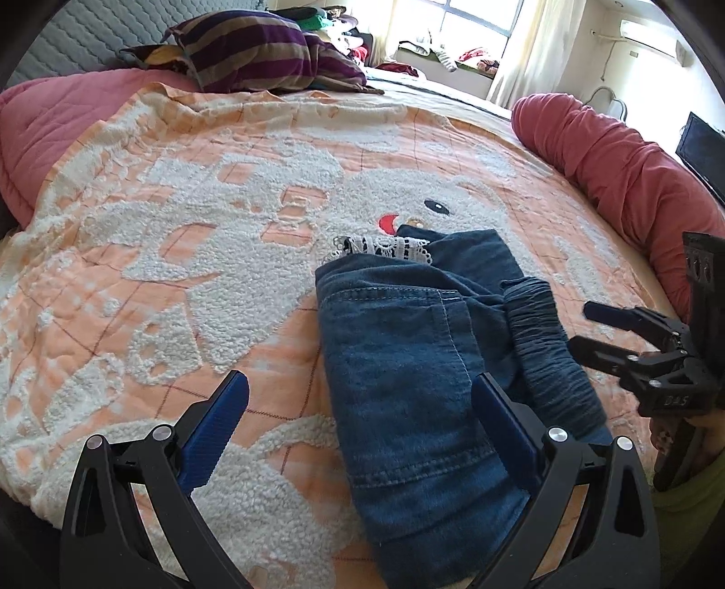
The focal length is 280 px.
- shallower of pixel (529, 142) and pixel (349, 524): pixel (349, 524)
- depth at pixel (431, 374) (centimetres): 12.5
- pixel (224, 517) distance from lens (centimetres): 9.3
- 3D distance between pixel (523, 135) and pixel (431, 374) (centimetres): 91.9
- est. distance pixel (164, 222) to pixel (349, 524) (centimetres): 29.2
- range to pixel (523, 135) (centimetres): 66.6
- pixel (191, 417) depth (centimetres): 7.4
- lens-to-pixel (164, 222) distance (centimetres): 22.1
